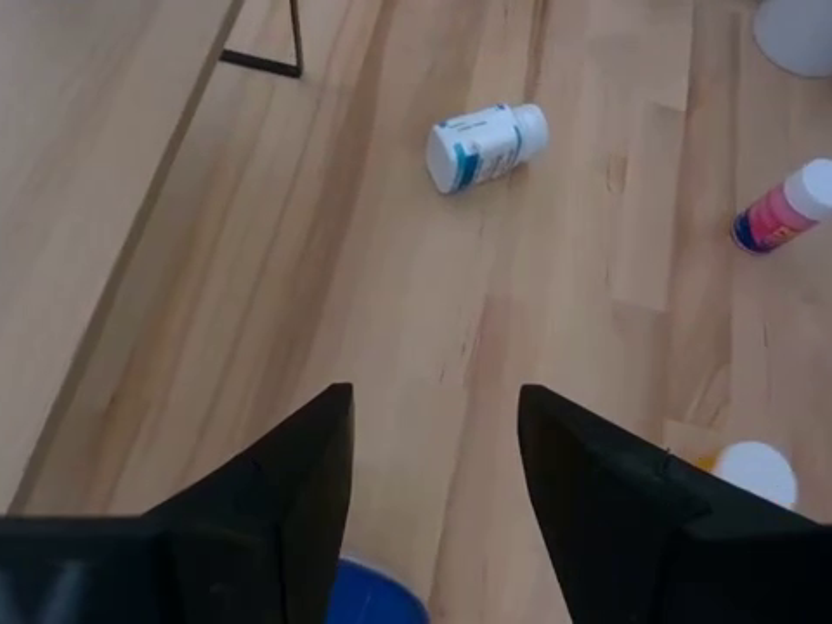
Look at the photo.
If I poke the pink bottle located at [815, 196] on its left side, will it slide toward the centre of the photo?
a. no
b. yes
a
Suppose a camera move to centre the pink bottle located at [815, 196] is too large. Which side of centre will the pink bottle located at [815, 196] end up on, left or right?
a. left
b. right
a
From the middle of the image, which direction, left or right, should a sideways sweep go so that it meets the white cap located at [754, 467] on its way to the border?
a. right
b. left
a
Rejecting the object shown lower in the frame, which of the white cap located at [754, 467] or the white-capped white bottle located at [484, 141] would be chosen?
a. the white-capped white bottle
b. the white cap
a
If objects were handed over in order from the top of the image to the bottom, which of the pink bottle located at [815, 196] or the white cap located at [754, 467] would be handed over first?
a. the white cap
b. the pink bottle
b
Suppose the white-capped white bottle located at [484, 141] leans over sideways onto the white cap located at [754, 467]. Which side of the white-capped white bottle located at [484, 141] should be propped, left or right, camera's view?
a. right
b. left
a
